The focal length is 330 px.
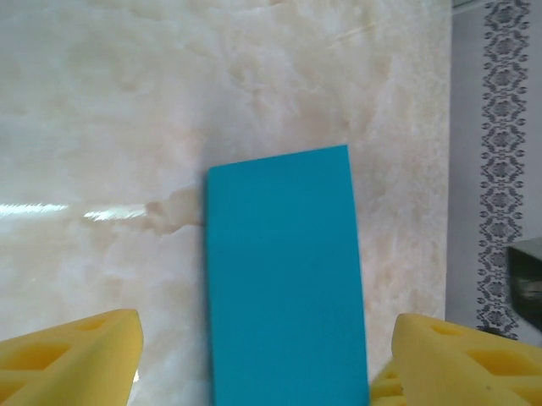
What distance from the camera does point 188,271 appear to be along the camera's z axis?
216 mm

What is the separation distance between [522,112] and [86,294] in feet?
2.506

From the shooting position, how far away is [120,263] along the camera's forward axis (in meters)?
0.184

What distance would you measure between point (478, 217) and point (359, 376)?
0.635 m

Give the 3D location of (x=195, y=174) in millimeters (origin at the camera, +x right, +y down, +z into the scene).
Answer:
(-46, -20, 217)

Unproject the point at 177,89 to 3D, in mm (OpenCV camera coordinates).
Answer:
(-54, -72, 205)

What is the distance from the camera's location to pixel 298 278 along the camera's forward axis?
0.619 ft

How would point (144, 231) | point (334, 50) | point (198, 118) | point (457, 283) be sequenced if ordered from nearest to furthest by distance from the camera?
point (144, 231), point (198, 118), point (334, 50), point (457, 283)

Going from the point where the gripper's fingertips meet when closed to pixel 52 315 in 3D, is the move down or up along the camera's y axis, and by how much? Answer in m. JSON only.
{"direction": "down", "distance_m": 0.019}

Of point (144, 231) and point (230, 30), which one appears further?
point (230, 30)

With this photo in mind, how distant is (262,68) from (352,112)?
14.2 centimetres

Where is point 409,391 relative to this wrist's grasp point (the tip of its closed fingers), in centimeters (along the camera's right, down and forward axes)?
(3.6, 1.3, -0.9)

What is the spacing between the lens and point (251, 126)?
25.2 centimetres

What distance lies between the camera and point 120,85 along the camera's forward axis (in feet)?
0.589

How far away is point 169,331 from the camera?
0.681 ft

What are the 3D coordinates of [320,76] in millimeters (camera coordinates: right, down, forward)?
(52, -123, 316)

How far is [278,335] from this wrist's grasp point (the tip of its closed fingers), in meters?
0.108

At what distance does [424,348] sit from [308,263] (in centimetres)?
11.0

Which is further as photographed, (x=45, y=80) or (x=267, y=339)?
(x=267, y=339)

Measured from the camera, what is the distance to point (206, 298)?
0.227 meters

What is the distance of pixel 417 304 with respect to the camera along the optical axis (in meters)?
0.528

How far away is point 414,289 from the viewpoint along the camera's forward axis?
1.695 ft

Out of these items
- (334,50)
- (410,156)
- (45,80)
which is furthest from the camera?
(410,156)

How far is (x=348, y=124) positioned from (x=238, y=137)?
16.1cm

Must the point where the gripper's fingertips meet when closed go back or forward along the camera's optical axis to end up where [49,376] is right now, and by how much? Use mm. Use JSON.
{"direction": "back", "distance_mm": 36}

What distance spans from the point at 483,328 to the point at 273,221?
0.698 meters

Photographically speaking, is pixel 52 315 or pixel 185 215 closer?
pixel 52 315
